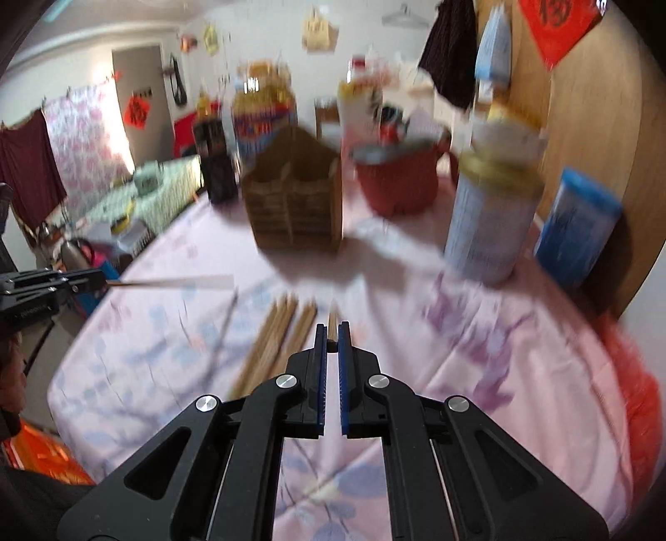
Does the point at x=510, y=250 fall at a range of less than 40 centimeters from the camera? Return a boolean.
True
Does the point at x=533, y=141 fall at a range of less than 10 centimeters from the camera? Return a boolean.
False
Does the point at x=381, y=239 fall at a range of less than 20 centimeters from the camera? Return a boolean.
False
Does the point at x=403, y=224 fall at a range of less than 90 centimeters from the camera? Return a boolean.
True
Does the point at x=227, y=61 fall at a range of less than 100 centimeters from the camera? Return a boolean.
False
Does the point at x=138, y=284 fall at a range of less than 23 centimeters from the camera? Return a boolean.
False
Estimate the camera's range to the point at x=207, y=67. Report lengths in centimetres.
195.1 centimeters.
